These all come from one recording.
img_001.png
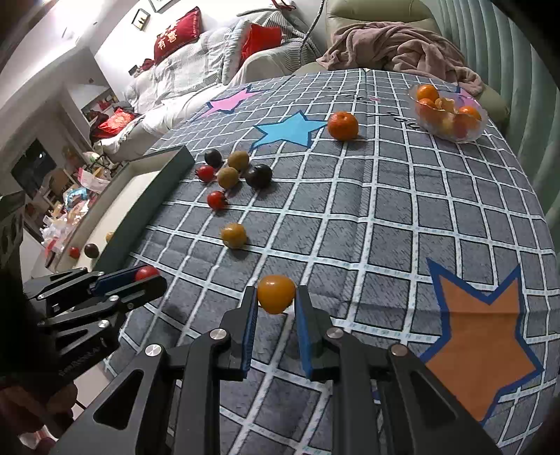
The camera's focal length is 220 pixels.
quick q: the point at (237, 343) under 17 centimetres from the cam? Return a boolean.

true

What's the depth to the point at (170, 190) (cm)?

28.7 centimetres

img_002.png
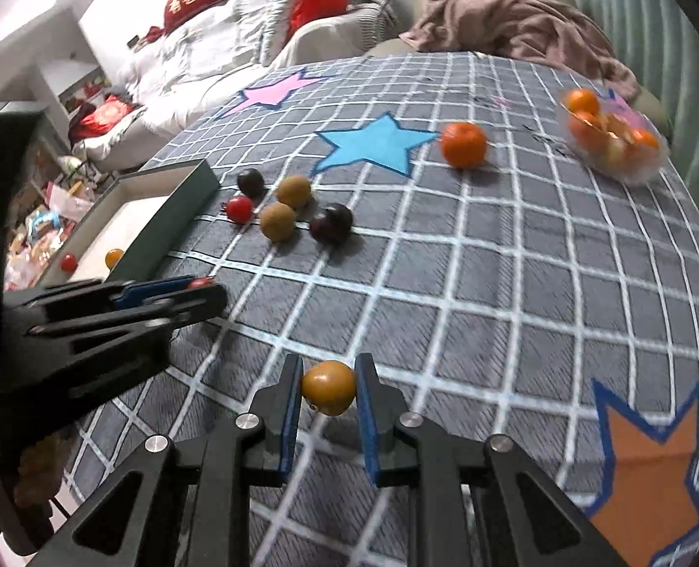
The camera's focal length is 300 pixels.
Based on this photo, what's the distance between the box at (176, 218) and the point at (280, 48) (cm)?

114.4 centimetres

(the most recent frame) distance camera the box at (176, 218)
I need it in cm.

23.5 centimetres

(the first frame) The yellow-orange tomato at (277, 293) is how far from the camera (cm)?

11.3 centimetres

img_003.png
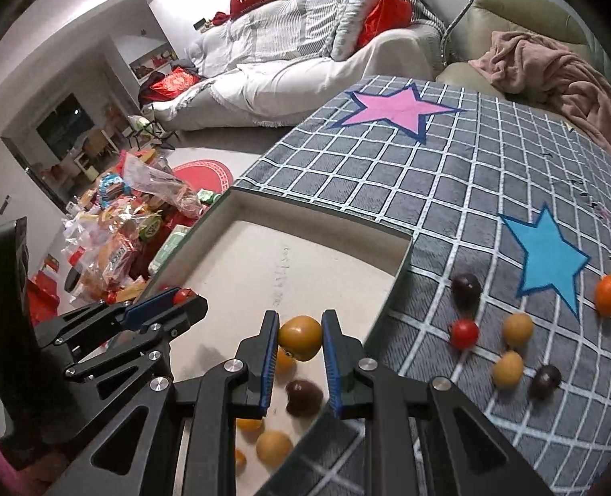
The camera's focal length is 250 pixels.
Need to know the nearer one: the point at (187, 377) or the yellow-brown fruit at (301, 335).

the yellow-brown fruit at (301, 335)

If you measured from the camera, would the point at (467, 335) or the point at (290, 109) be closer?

the point at (467, 335)

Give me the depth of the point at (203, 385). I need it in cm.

6.3 centimetres

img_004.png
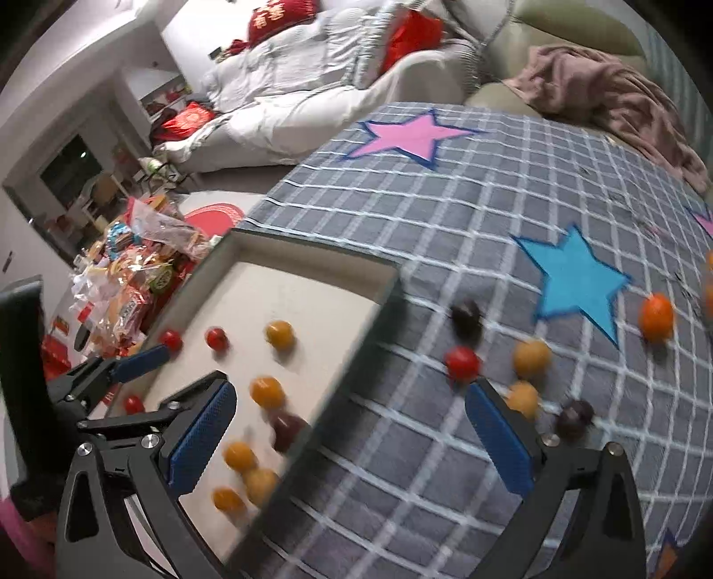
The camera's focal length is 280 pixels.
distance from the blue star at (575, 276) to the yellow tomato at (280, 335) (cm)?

25.0 centimetres

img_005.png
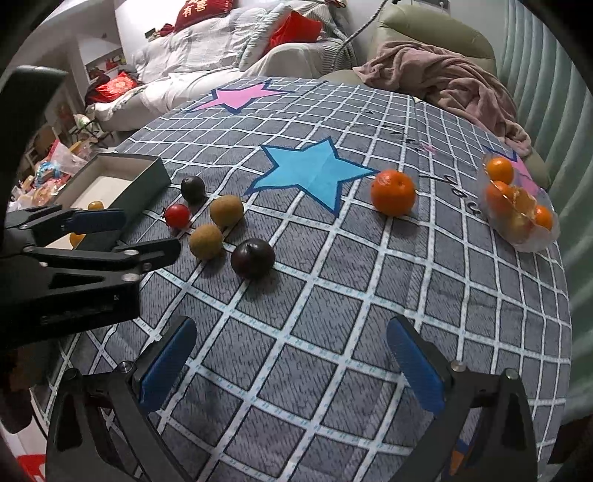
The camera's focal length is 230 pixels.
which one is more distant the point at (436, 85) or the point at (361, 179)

the point at (436, 85)

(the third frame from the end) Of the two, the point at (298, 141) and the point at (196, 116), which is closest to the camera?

the point at (298, 141)

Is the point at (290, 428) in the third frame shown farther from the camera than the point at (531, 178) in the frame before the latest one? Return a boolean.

false

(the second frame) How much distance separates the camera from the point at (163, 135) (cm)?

130.6 centimetres

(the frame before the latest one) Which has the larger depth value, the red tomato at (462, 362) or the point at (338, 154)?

the point at (338, 154)

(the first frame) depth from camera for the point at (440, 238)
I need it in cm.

13.4 centimetres

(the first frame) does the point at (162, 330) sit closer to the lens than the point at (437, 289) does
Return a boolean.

false

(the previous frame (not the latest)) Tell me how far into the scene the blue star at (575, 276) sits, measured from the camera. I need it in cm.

17.3 centimetres

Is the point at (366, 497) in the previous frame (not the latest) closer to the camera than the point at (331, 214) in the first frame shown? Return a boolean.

true

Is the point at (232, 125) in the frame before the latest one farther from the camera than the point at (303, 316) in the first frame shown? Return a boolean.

true

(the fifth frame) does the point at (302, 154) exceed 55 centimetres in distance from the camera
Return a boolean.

false

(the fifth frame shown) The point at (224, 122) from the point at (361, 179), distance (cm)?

24.2 centimetres

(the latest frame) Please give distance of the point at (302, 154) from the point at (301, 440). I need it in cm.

25.5 centimetres

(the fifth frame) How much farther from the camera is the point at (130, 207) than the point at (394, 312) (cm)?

5.3 centimetres

